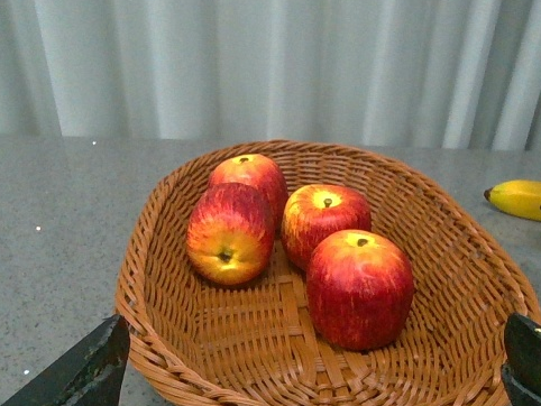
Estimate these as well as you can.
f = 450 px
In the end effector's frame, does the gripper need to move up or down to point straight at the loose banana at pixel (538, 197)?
down
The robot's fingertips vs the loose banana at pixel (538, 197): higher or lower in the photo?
lower
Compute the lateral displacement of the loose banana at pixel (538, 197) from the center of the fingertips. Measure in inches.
right 10.5 in
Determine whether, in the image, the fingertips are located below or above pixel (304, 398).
above
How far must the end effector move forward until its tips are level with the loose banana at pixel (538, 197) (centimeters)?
33.1 cm
